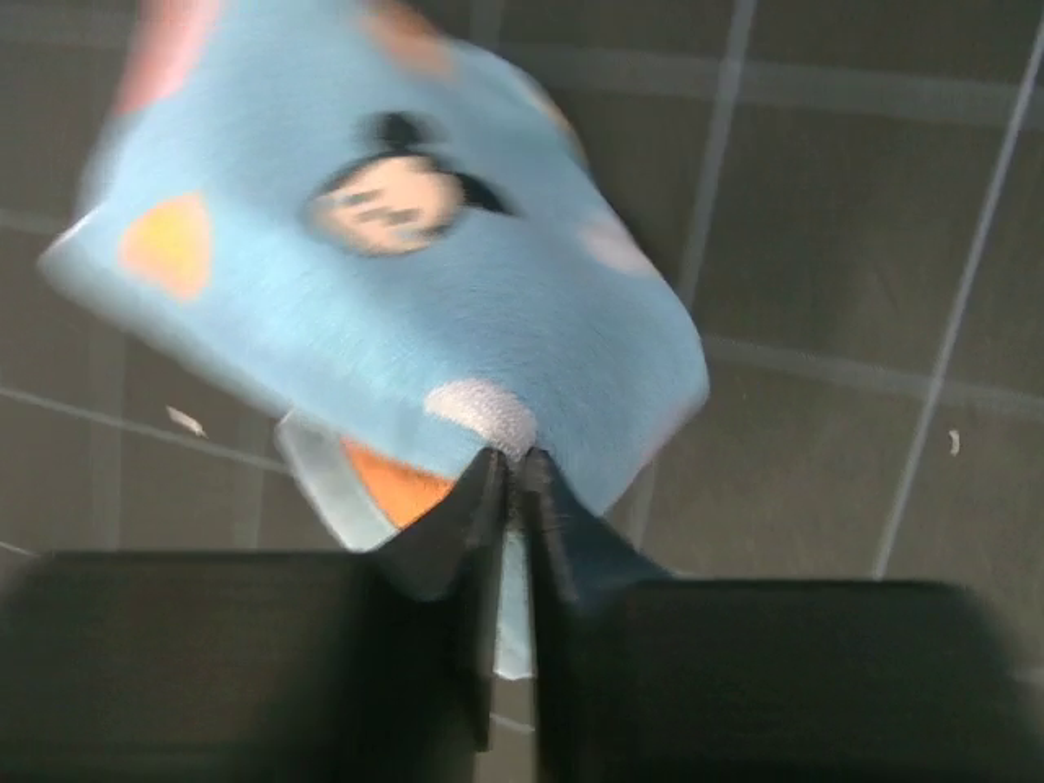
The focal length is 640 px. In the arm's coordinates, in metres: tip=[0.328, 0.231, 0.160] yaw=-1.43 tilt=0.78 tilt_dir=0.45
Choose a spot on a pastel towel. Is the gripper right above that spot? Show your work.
Pastel towel: at (346, 212)
Going straight down, the gripper lands at: (614, 388)
Gap right in the image: about -0.057 m
Gap up in the image: about 0.064 m
Image right, in the arm's axes = (cos(yaw), sin(yaw)) = (cos(-1.43), sin(-1.43)) = (0.140, -0.990)
Image up, in the arm's axes = (-sin(yaw), cos(yaw)) = (0.990, 0.140)
Move = gap right * image right + gap up * image up = -0.057 * (0.140, -0.990) + 0.064 * (0.990, 0.140) = (0.055, 0.065) m
Target = tip + move = (0.328, 0.231) + (0.055, 0.065) = (0.383, 0.296) m
Length of the move = sqrt(0.055^2 + 0.065^2) = 0.085 m
Lined up (within 0.02 m)? 0.085 >= 0.02, so no
